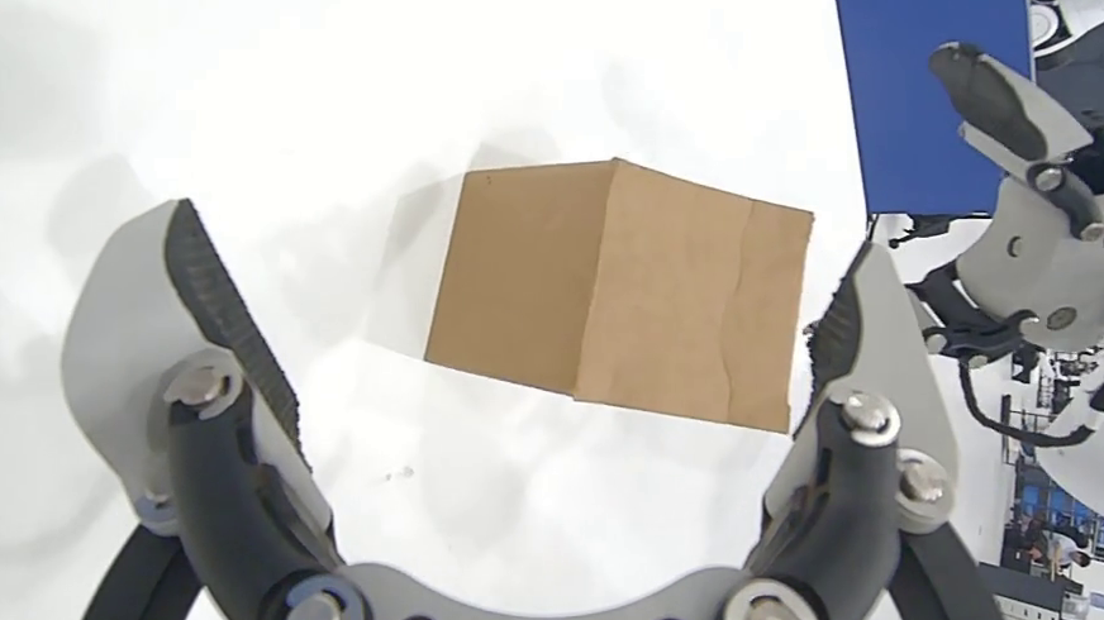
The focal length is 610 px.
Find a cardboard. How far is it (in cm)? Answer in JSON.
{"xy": [617, 282], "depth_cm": 20.1}
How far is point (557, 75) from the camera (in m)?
0.298
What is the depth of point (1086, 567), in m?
5.508
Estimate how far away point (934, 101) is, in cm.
103.9
